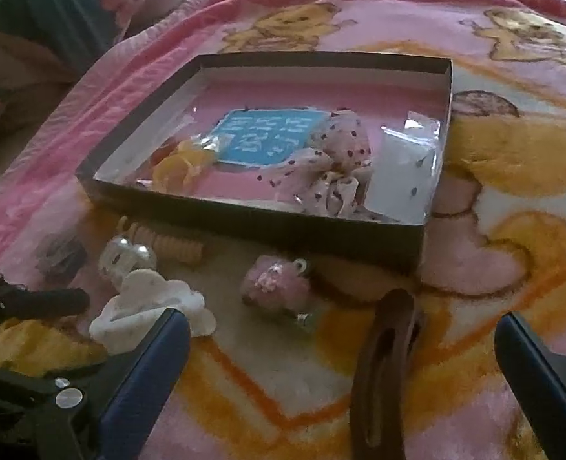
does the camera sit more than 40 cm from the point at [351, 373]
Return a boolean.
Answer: False
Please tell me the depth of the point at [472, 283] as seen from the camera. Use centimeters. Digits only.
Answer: 22.0
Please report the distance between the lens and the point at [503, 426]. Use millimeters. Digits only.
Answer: 158
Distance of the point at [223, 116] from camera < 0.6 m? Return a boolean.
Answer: True
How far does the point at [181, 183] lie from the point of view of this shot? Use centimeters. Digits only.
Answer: 32.3
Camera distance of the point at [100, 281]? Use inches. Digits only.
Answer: 11.1
